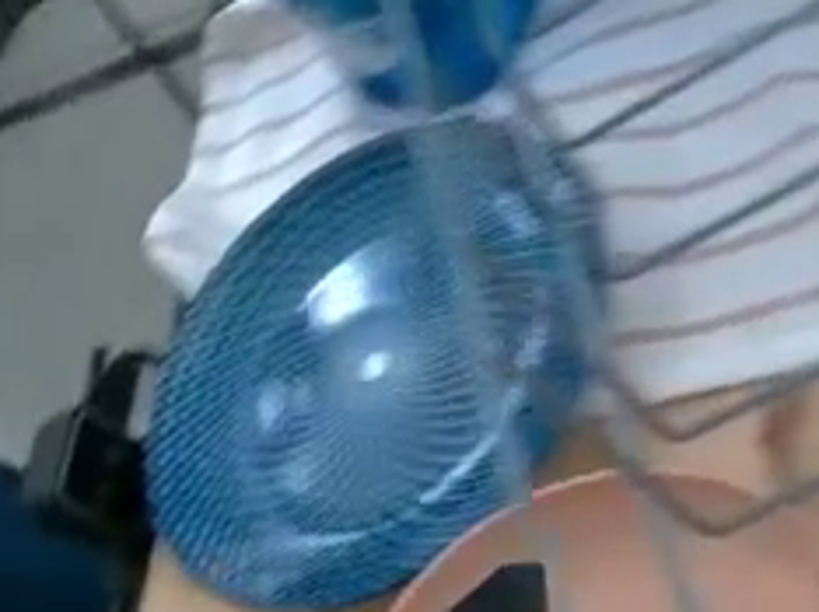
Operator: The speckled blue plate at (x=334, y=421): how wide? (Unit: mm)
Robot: 216
